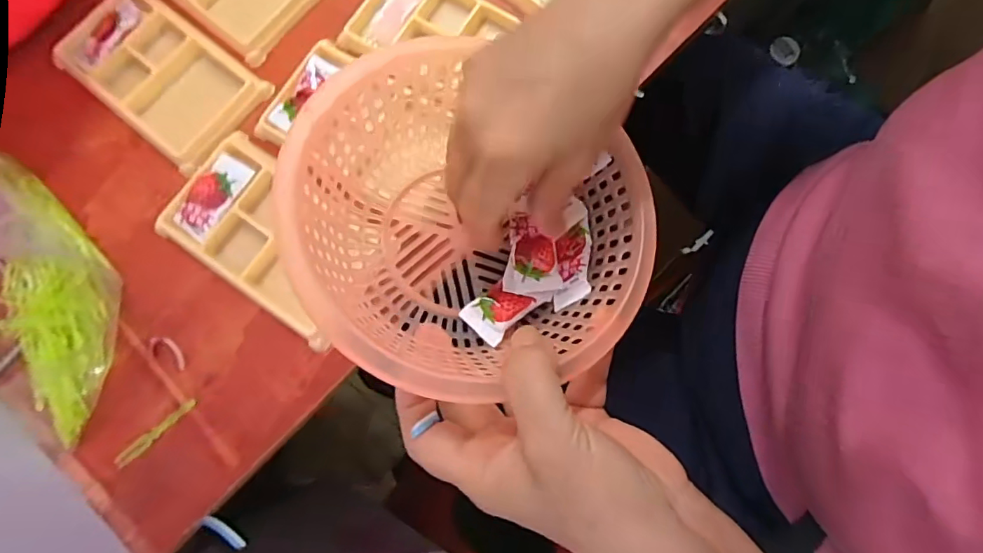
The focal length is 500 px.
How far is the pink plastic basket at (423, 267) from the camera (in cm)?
24.9
